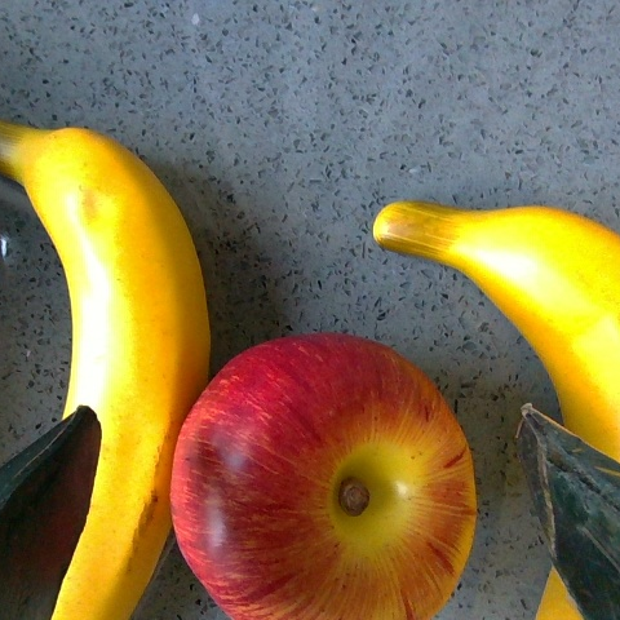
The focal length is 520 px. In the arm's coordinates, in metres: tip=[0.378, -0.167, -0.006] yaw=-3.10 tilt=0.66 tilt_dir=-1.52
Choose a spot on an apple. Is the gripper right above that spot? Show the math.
Apple: at (323, 479)
Where the gripper would land: (301, 424)
Gap right in the picture ≈ 0.005 m
Gap up in the picture ≈ -0.011 m
Picture right, in the arm's axes = (cos(yaw), sin(yaw)) = (cos(-3.10), sin(-3.10)) = (-0.999, -0.042)
Picture up, in the arm's axes = (-sin(yaw), cos(yaw)) = (0.042, -0.999)
Move = gap right × picture right + gap up × picture up = 0.005 × (-0.999, -0.042) + (-0.011) × (0.042, -0.999) = (-0.005, 0.011) m
Target = tip + move = (0.378, -0.167) + (-0.005, 0.011) = (0.373, -0.156) m
Length of the move = √((-0.005)² + 0.011²) = 0.012 m
Lined up (within 0.02 m)? 0.012 < 0.02, so yes
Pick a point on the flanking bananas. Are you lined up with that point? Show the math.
Flanking bananas: at (123, 324)
Where the gripper would land: (301, 424)
Gap right in the picture ≈ -0.046 m
Gap up in the picture ≈ 0.023 m
Picture right, in the arm's axes = (cos(yaw), sin(yaw)) = (cos(-3.10), sin(-3.10)) = (-0.999, -0.042)
Picture up, in the arm's axes = (-sin(yaw), cos(yaw)) = (0.042, -0.999)
Move = gap right × picture right + gap up × picture up = -0.046 × (-0.999, -0.042) + 0.023 × (0.042, -0.999) = (0.047, -0.021) m
Target = tip + move = (0.378, -0.167) + (0.047, -0.021) = (0.425, -0.188) m
Length of the move = √(0.047² + (-0.021)²) = 0.051 m
Lined up (within 0.02 m)? 0.051 ≥ 0.02, so no
